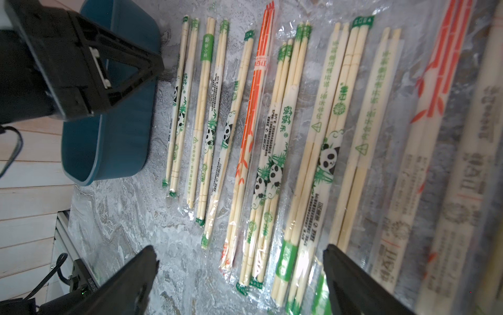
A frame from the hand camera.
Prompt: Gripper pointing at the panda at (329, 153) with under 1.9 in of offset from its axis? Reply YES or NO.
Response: NO

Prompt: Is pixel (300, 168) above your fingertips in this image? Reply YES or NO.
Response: YES

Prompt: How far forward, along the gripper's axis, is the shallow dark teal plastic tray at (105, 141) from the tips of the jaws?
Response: 4.7 in

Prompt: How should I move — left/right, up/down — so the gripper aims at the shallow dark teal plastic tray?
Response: left 6.1 in and up 0.5 in

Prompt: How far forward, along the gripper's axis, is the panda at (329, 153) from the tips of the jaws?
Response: 1.9 in

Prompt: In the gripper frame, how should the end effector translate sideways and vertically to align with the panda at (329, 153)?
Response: right 2.3 in and up 1.3 in

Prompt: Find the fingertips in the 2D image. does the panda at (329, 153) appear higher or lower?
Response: higher

